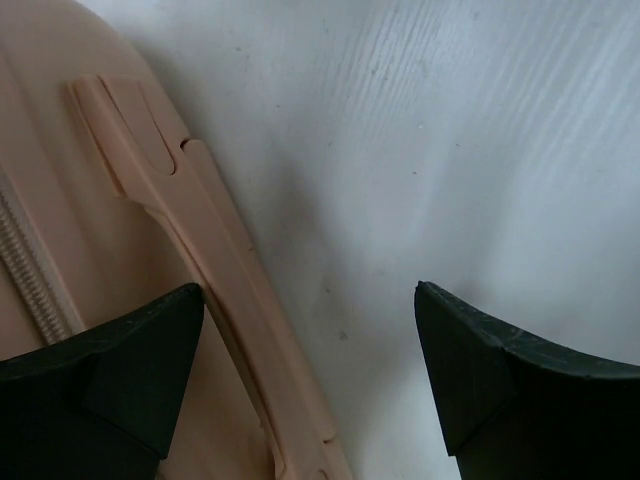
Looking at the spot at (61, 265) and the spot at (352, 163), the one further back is the spot at (352, 163).
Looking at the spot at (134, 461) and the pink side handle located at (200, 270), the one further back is the pink side handle located at (200, 270).
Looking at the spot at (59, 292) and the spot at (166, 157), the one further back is the spot at (166, 157).
